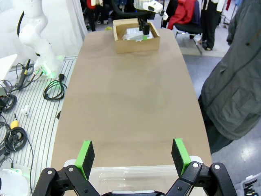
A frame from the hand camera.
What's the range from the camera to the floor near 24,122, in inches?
About 28.4 inches

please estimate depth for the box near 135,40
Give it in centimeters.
About 74.7 centimeters

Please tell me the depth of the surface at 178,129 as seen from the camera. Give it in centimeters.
About 53.6 centimeters

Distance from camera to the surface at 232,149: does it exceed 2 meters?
No

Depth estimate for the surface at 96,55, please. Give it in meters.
About 0.800 meters

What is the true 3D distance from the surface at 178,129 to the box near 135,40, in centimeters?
About 50.0 centimeters

